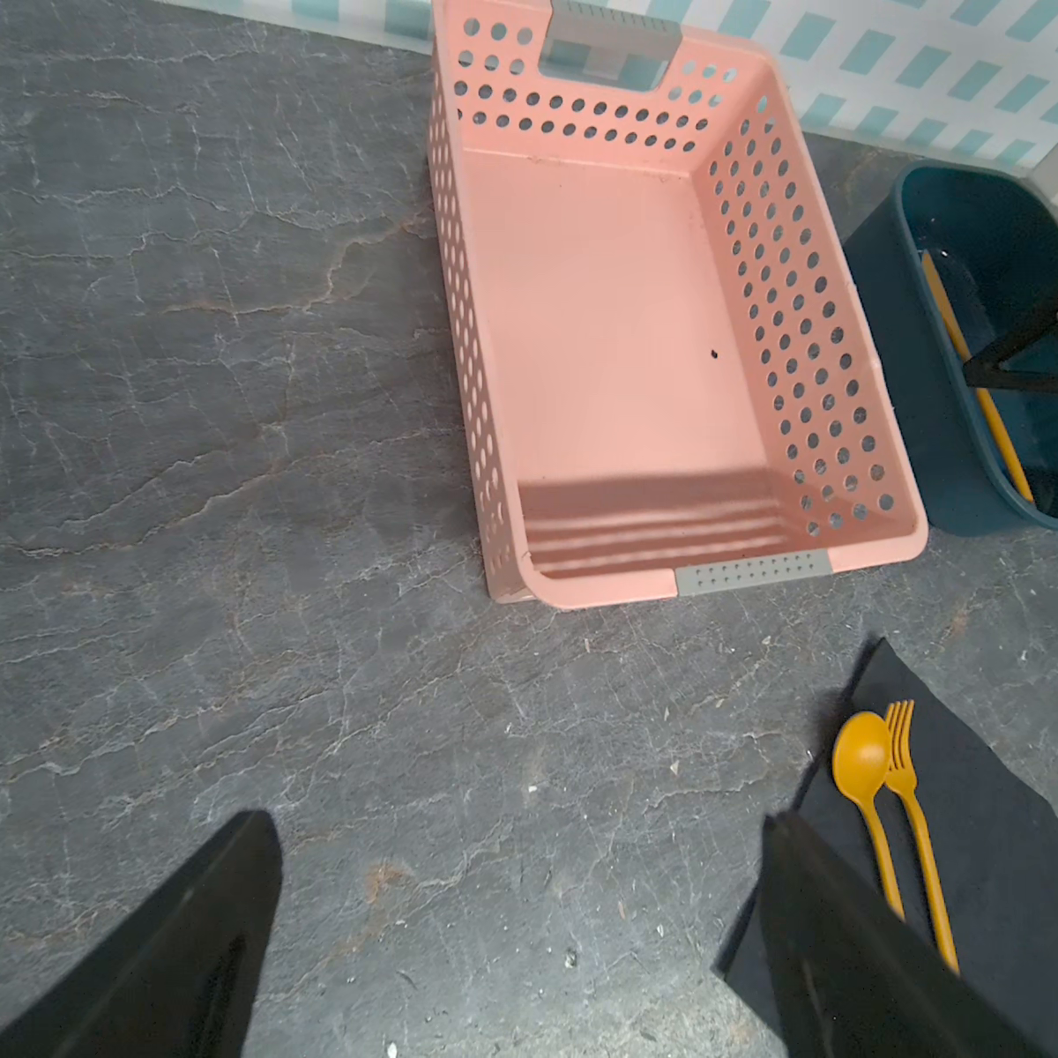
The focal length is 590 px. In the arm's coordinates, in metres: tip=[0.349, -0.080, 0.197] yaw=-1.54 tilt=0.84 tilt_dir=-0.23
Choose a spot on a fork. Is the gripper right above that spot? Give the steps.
Fork: pixel (901, 773)
Going straight down, the gripper lands at: (390, 778)
Gap right in the picture ≈ 0.285 m
Gap up in the picture ≈ -0.004 m
Picture right, in the arm's axes = (cos(yaw), sin(yaw)) = (cos(-1.54), sin(-1.54)) = (0.031, -1.000)
Picture up, in the arm's axes = (-sin(yaw), cos(yaw)) = (1.000, 0.031)
Move = gap right × picture right + gap up × picture up = 0.285 × (0.031, -1.000) + (-0.004) × (1.000, 0.031) = (0.005, -0.285) m
Target = tip + move = (0.349, -0.080) + (0.005, -0.285) = (0.354, -0.365) m
Distance to move = √(0.005² + (-0.285)²) = 0.285 m
Lined up (within 0.02 m)? 0.285 ≥ 0.02, so no
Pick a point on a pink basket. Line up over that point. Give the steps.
Pink basket: pixel (689, 450)
Going straight down, the gripper lands at: (390, 778)
Gap right in the picture ≈ 0.166 m
Gap up in the picture ≈ 0.168 m
Picture right, in the arm's axes = (cos(yaw), sin(yaw)) = (cos(-1.54), sin(-1.54)) = (0.031, -1.000)
Picture up, in the arm's axes = (-sin(yaw), cos(yaw)) = (1.000, 0.031)
Move = gap right × picture right + gap up × picture up = 0.166 × (0.031, -1.000) + 0.168 × (1.000, 0.031) = (0.173, -0.161) m
Target = tip + move = (0.349, -0.080) + (0.173, -0.161) = (0.522, -0.241) m
Distance to move = √(0.173² + (-0.161)²) = 0.236 m
Lined up already (within 0.02 m)? 0.236 ≥ 0.02, so no
